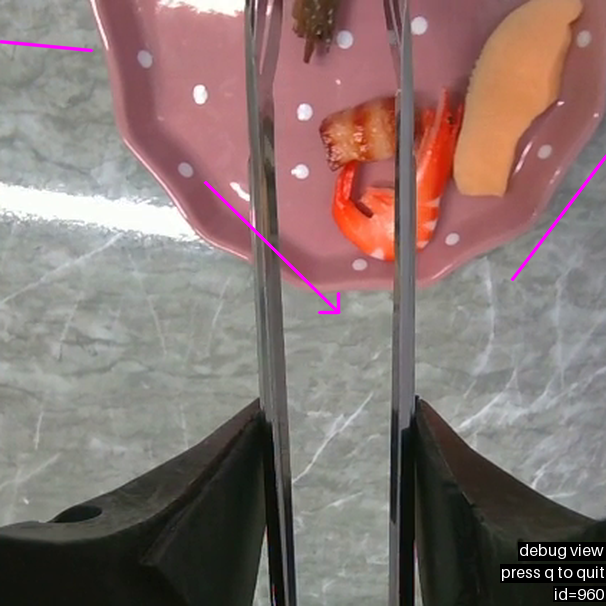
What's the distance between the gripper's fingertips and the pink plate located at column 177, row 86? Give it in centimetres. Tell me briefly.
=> Looks like 16.6 cm.
